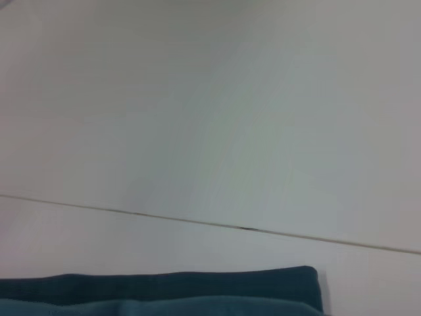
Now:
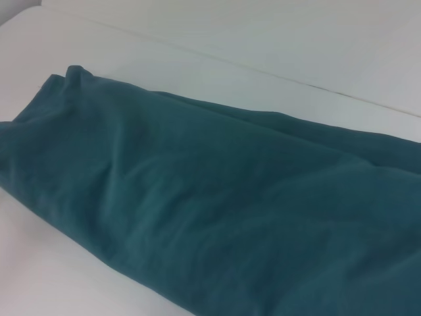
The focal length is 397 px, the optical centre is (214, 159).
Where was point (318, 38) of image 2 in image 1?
[119, 158]
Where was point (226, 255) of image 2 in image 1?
out of view
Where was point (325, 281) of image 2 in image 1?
out of view
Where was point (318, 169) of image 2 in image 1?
out of view
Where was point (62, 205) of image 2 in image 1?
out of view
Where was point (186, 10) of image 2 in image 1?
out of view
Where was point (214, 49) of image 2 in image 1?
[7, 187]
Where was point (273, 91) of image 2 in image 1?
[73, 228]
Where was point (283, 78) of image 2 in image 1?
[84, 209]
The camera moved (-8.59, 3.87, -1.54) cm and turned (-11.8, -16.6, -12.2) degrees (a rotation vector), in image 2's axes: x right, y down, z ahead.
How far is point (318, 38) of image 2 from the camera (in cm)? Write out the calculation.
Same point in image 1: (119, 158)
Lens distortion: small
Without the rotation = (119, 158) rotated by (11.8, 16.6, 12.2) degrees = (246, 68)
Shift in x = 246 - 318 = -72 px
Pixels from centre = 246 - 214 = 32 px
Depth = (focal length * move right - pixels from centre * move ahead) / shift = (397 * (-8.59) - 32 * (-1.54)) / (-72) = (-3410.23 - (-49.28)) / (-72) = -3360.95 / (-72) = 46.7 cm
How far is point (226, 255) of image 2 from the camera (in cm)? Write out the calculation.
Same point in image 1: out of view, so can't triangulate
Estimated depth ~ 32.3 cm
